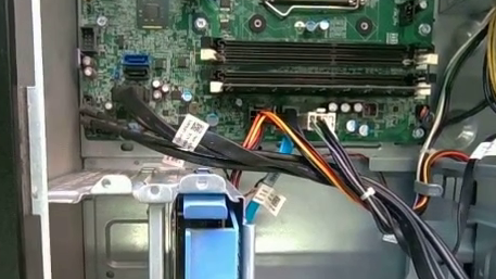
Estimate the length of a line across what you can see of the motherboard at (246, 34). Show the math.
Actual size ≈ 24.2 cm
Opposite edges: (79, 34), (431, 34)
Size in pixels = 431 - 79 = 352 px
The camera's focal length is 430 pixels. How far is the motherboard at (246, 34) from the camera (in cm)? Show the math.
Depth = focal length × actual size / size in pixels = 430 × 24.2 / 352 = 29.6 cm
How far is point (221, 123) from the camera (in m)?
0.30
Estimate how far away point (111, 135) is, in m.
0.29
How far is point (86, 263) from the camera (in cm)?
31.6
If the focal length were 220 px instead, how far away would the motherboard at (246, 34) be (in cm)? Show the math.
Depth = focal length × actual size / size in pixels = 220 × 24.2 / 352 = 15.1 cm
